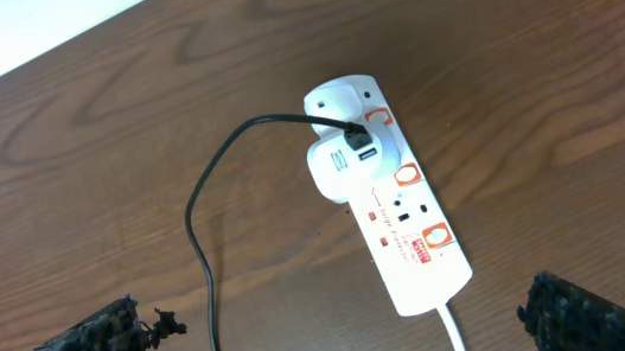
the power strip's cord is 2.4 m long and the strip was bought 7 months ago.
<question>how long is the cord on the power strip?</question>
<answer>the cord is 2.4 m long.</answer>
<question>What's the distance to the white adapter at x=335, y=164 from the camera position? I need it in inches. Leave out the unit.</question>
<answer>11.7</answer>
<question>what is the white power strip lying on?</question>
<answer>a brown wooden surface</answer>
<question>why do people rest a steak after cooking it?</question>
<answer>resting lets the juices settle back through the meat so fewer run out when it's cut.</answer>
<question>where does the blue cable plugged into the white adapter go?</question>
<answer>the cable is actually black, and it runs off the bottom edge of the photo.</answer>
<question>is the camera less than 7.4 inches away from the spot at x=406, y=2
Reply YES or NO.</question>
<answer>NO</answer>
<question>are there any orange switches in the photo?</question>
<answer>yes, there are</answer>
